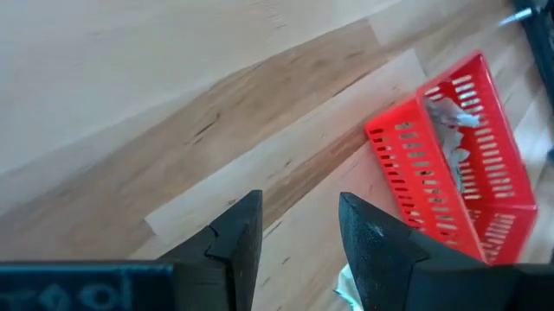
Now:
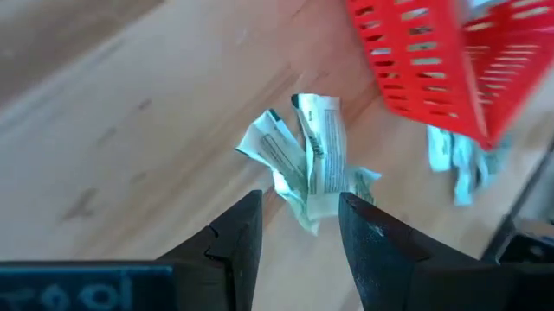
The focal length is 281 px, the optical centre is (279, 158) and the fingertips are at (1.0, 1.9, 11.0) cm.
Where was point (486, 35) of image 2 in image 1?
[478, 203]
